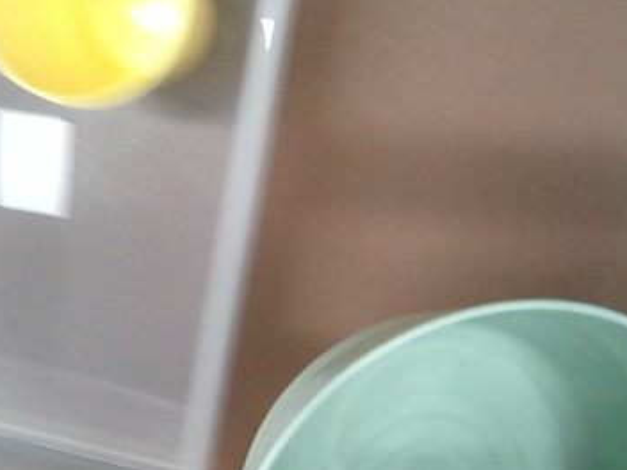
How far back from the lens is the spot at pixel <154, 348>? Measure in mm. 336
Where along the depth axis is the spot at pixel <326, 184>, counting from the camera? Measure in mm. 317
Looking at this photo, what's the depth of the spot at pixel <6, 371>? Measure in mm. 344
